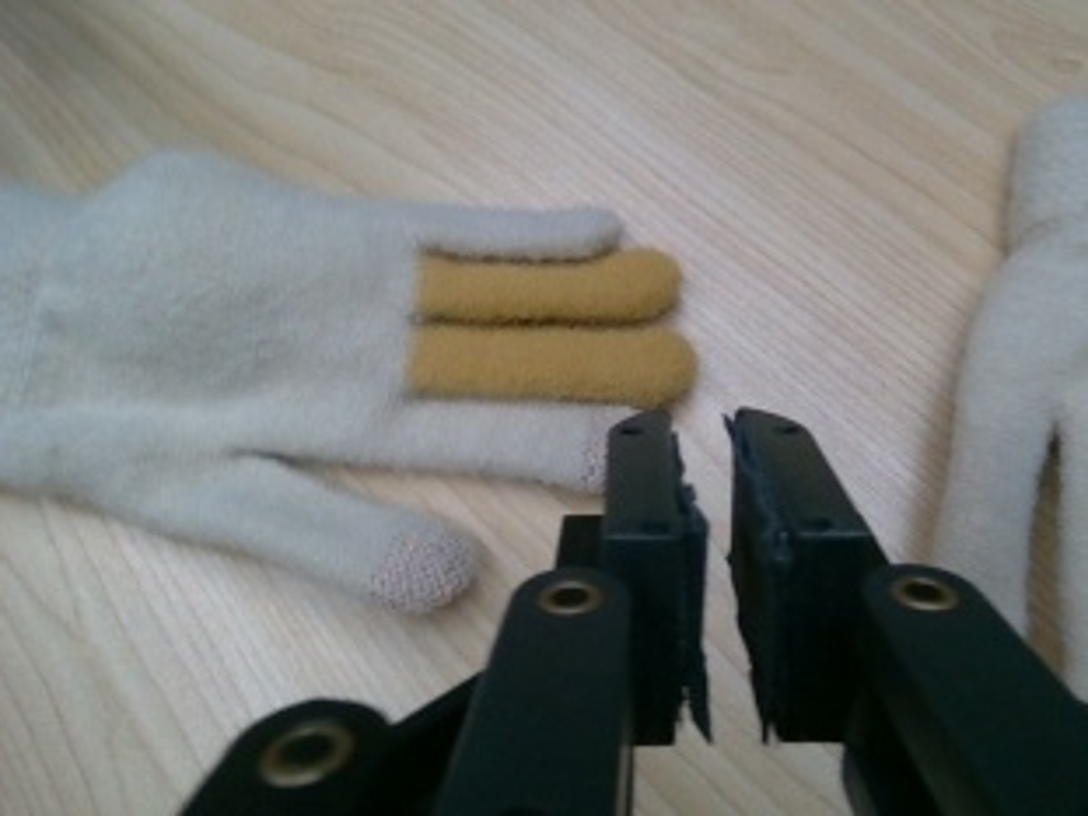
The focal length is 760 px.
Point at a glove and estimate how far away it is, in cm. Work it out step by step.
Location: (180, 334)
Edge pixels: (263, 554), (314, 193)
Apparent span = √((314 − 263)² + (554 − 193)²) = 365 px
Real span ≈ 9.0 cm
Distance from the camera = focal length × real span / apparent span = 760 × 9.0 / 365 = 18.7 cm
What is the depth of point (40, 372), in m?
0.170
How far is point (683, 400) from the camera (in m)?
0.184
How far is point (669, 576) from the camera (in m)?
0.076
